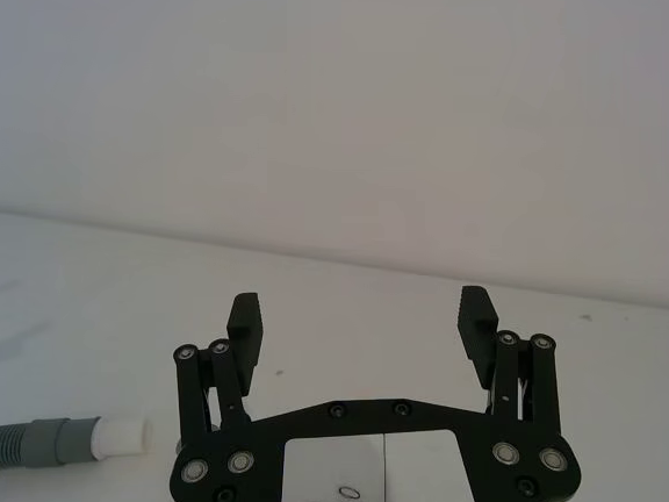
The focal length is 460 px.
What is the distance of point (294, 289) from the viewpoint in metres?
0.406

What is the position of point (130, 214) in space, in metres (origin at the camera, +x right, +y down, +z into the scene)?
(-0.204, -0.037, 0.460)

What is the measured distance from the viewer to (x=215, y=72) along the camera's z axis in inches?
14.26

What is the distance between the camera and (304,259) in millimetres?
444

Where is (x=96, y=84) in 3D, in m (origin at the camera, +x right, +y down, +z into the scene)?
(-0.200, -0.140, 0.387)

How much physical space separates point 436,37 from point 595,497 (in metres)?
0.305

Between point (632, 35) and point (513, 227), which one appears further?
point (513, 227)

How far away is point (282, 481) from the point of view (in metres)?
0.099

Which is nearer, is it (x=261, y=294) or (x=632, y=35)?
(x=632, y=35)

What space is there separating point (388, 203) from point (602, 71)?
0.589ft

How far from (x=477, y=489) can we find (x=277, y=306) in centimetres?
30.2

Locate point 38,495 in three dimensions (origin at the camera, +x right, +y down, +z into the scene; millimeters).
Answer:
(-162, 134, 249)

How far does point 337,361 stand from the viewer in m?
0.338

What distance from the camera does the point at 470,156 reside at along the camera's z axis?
0.349m

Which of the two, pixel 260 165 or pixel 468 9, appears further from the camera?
pixel 260 165

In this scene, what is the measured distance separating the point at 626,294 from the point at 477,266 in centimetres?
13.2

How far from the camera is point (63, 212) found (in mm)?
476

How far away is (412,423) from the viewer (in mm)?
111

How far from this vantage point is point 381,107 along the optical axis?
347mm

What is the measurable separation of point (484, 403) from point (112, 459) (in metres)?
0.239
